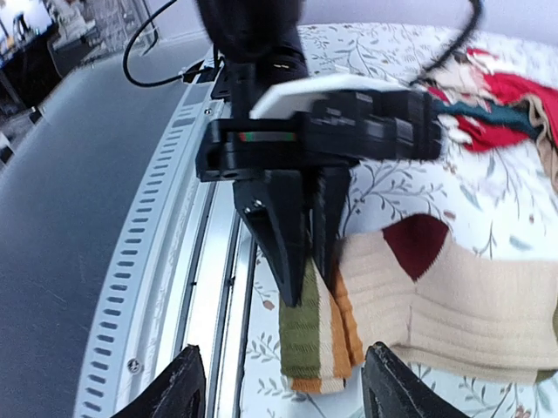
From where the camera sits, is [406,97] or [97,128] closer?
[406,97]

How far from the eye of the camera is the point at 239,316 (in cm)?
19.0

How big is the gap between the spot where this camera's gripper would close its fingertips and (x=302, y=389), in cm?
6.4

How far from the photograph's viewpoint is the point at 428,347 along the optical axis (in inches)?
6.18

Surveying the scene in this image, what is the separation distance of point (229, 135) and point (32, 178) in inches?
15.61

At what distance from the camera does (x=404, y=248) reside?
186 mm

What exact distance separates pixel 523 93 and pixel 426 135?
30.2 cm

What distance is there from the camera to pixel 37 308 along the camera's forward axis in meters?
0.207

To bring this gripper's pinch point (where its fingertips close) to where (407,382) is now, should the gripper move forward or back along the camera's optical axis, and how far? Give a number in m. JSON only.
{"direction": "back", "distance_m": 0.029}

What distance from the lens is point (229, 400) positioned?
15.7cm

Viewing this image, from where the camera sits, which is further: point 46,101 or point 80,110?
point 46,101

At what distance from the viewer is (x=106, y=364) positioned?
0.173m

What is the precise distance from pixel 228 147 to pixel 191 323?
0.416 ft

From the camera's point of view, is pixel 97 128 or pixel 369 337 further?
pixel 97 128

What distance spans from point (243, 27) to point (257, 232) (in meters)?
0.123

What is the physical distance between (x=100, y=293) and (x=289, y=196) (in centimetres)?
18.3

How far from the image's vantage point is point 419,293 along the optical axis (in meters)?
0.173

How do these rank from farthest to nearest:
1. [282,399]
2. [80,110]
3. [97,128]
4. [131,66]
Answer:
[131,66]
[80,110]
[97,128]
[282,399]

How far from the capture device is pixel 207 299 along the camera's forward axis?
0.201 meters

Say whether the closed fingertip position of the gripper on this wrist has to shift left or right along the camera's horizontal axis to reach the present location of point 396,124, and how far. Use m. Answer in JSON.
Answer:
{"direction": "right", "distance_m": 0.031}

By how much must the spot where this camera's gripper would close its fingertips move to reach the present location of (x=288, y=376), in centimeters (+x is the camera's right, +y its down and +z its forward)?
(0.3, 4.1, 5.2)

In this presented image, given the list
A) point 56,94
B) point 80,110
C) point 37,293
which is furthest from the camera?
point 56,94

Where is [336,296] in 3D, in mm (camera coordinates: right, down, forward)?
(33, 53, 170)

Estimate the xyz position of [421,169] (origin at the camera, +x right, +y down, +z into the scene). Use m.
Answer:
(0.125, -0.033, 0.242)

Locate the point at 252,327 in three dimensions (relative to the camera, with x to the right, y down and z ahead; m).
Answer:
(-0.018, 0.080, 0.184)

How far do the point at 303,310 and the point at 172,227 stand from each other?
0.462ft

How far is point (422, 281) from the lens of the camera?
176 millimetres
